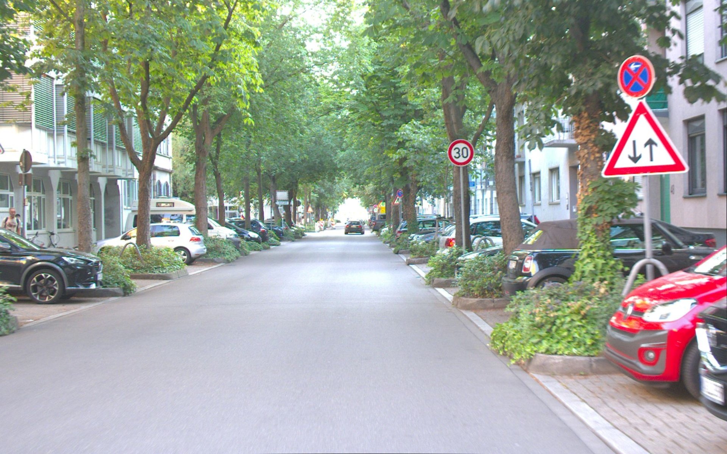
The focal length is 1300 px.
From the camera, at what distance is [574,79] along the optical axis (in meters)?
13.7

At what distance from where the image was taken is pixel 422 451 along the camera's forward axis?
8326mm

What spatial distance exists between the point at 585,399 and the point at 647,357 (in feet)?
2.67

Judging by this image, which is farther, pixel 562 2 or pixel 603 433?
pixel 562 2

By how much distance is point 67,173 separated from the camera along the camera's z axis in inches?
1967

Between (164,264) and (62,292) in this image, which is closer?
(62,292)

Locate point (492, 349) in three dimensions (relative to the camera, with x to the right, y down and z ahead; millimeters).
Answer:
(1493, 1438, 14768)

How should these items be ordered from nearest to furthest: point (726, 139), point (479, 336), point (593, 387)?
point (593, 387) → point (479, 336) → point (726, 139)

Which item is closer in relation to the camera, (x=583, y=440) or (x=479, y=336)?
(x=583, y=440)

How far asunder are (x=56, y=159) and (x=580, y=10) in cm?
3233

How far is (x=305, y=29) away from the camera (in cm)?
4576

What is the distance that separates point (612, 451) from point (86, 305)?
1669 centimetres

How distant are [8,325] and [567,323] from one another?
28.0 ft

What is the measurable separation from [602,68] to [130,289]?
15.8 metres

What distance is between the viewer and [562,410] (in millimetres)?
10282

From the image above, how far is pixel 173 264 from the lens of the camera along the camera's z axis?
3474 centimetres

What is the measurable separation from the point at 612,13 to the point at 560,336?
3250 millimetres

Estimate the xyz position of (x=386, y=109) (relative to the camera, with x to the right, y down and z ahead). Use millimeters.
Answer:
(1082, -4827, 55552)

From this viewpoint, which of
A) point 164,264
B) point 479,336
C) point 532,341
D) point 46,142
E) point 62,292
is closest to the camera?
point 532,341

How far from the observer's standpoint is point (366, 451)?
8.30 meters

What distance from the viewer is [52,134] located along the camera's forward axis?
42.7 meters

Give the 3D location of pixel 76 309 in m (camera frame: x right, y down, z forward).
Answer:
(-5.06, 1.54, 23.06)

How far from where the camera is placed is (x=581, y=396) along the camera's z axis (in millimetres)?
10967
